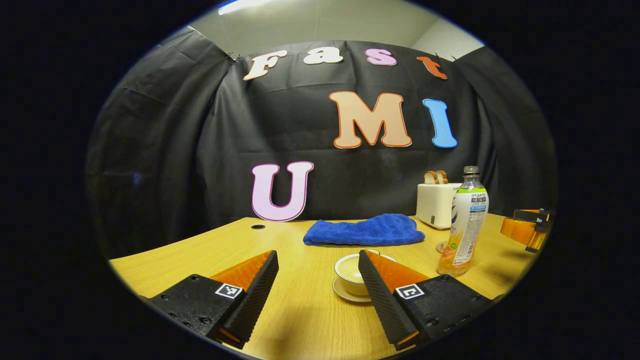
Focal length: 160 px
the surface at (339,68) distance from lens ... 27.1 inches
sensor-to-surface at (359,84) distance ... 26.7 inches
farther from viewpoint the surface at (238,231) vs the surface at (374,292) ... the surface at (238,231)
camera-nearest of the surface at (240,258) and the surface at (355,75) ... the surface at (240,258)
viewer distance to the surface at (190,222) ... 20.6 inches
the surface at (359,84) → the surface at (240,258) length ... 37.3 inches
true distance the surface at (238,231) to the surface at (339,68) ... 40.2 inches
